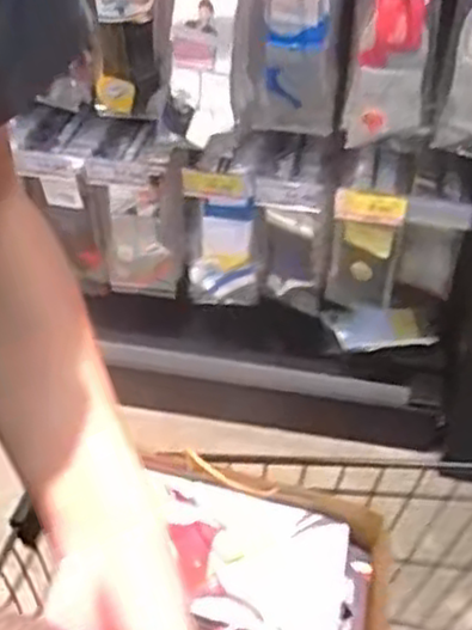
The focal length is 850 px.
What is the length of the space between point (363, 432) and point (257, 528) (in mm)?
855

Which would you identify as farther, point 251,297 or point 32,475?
point 251,297

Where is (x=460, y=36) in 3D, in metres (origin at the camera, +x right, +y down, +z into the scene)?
(0.295, -0.365, 1.095)

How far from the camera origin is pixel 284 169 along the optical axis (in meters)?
1.35

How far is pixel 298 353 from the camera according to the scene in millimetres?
1647

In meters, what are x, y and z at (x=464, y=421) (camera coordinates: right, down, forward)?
(0.401, 0.185, 1.506)

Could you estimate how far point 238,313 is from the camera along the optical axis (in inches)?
66.57

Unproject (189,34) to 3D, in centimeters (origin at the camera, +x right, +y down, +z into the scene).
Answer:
(-6.2, -37.5, 112.1)

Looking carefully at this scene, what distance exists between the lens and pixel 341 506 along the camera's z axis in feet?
2.42

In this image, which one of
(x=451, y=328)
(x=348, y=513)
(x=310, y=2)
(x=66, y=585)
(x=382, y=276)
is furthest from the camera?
(x=451, y=328)

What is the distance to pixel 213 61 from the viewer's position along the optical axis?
1121mm

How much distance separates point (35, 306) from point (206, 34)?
72.5 centimetres

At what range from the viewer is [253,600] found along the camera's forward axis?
711 mm

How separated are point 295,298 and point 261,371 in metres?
0.18

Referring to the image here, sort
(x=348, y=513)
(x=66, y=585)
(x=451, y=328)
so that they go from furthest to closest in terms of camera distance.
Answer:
(x=451, y=328) → (x=348, y=513) → (x=66, y=585)

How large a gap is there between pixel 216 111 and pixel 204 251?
0.33m

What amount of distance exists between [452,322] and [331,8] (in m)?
0.66

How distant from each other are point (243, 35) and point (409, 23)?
24.3 centimetres

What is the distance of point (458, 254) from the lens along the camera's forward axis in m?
1.47

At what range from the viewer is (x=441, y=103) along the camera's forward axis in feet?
3.86

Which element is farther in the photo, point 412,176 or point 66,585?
point 412,176

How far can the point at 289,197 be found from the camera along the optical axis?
125.4 centimetres

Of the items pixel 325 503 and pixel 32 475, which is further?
pixel 325 503
